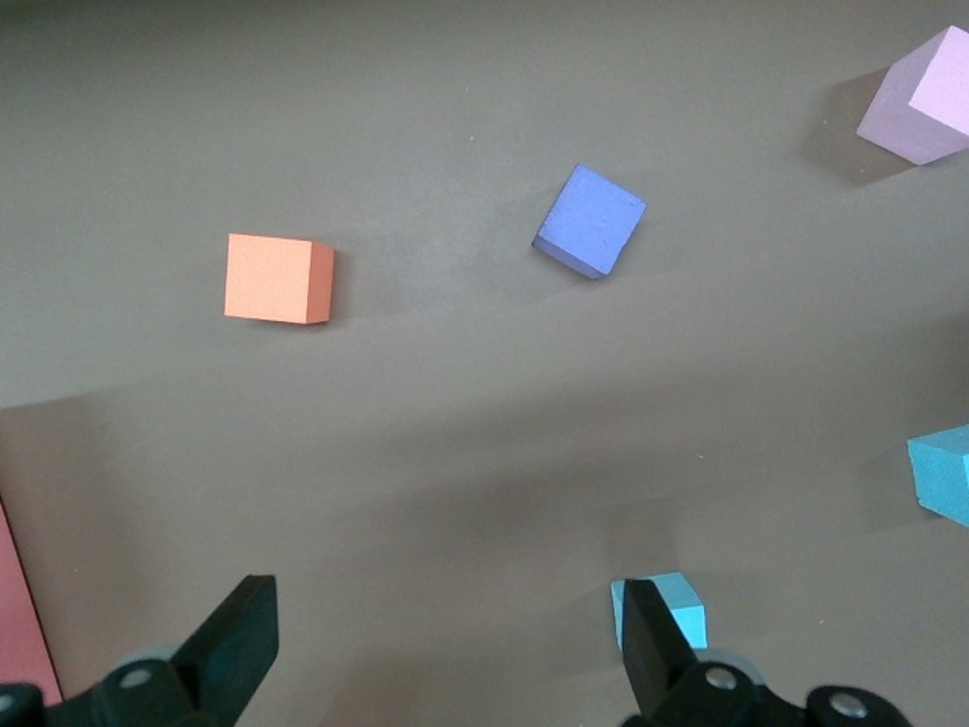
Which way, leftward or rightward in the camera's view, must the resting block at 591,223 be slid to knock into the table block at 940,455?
Rightward
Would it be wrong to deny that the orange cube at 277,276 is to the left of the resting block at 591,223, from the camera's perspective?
Yes
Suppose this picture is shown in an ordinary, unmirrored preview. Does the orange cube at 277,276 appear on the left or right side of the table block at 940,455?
Left
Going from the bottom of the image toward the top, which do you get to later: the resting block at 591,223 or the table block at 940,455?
The resting block
